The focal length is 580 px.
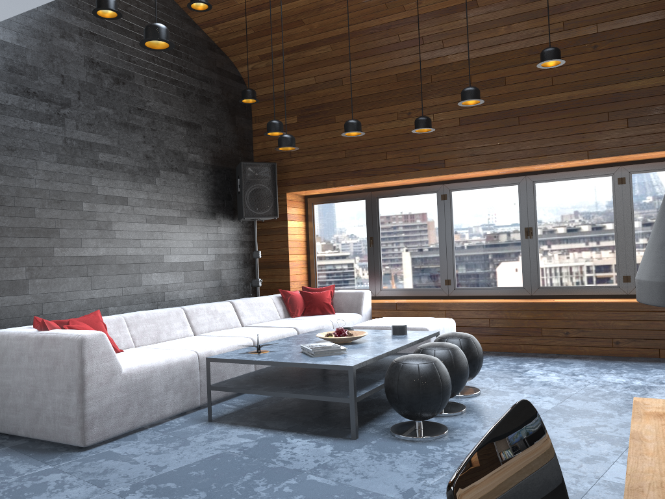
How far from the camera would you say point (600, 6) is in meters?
5.62

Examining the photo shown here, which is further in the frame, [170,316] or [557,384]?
[170,316]

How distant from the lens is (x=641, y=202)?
234 inches

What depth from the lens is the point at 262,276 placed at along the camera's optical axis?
7.68 metres

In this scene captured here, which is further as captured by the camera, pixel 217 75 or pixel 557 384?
pixel 217 75

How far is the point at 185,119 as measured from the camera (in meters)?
6.62

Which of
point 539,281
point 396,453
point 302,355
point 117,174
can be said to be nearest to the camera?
point 396,453

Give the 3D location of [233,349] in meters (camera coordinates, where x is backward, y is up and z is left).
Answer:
(-4.56, -0.80, 0.78)

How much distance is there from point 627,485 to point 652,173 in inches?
234

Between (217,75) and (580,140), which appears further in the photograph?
(217,75)

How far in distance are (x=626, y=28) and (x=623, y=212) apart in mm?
1818

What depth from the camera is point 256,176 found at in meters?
7.01

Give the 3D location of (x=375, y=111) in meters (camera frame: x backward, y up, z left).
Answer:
(-6.88, 1.63, -0.52)

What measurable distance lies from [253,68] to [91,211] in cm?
307

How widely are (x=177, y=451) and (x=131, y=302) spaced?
9.28 ft

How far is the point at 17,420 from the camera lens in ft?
11.9

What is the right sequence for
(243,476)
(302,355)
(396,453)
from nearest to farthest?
1. (243,476)
2. (396,453)
3. (302,355)

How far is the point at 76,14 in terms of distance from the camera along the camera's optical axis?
212 inches

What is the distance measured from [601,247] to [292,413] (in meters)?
3.96

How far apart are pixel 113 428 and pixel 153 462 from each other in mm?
546

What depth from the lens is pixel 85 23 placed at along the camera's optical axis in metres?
5.48

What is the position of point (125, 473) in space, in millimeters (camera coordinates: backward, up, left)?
(-2963, -1160, 1064)

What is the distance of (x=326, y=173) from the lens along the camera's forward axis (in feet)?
23.6
